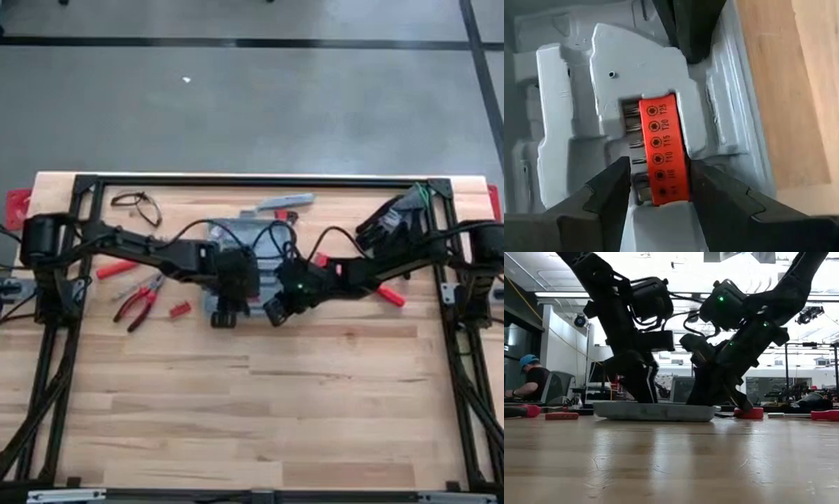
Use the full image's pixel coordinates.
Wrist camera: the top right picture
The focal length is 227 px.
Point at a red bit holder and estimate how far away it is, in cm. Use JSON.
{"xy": [663, 150], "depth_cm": 10.2}
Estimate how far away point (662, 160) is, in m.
0.102
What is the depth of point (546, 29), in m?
0.123
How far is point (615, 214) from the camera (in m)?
0.073
